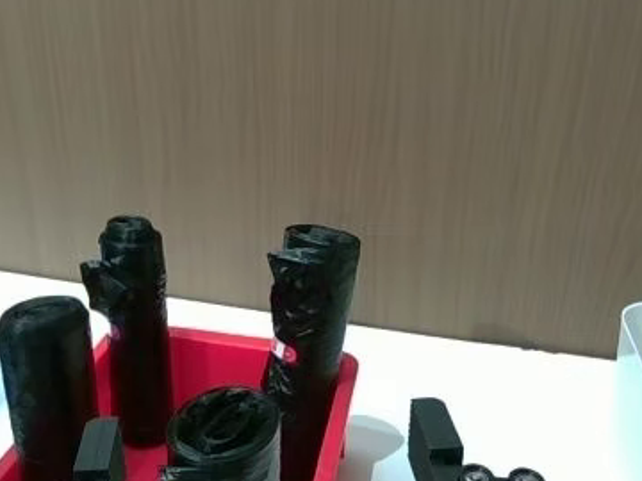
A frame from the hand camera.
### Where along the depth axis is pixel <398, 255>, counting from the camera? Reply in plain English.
Depth: 61.9 cm.

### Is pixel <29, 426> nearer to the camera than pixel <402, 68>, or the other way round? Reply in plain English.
Pixel <29, 426>.

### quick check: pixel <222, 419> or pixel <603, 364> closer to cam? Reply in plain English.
That would be pixel <222, 419>.

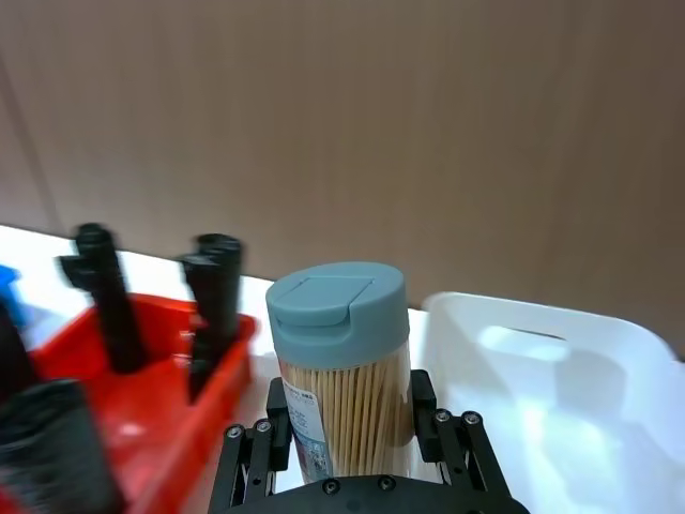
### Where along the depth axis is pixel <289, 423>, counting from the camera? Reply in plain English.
Depth: 14.3 cm.

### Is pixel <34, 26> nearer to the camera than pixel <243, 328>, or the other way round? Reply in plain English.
Pixel <243, 328>.

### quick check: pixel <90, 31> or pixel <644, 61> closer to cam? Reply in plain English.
That would be pixel <644, 61>.

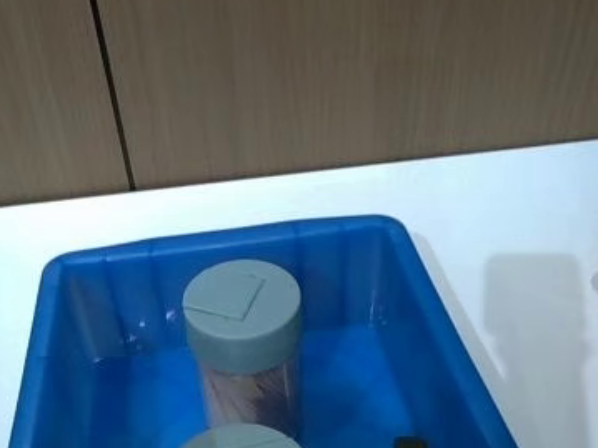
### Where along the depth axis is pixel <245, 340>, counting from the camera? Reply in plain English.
Depth: 24.6 cm.

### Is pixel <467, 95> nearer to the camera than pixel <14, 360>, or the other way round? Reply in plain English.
Pixel <14, 360>.

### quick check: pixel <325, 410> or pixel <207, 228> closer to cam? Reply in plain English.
That would be pixel <325, 410>.

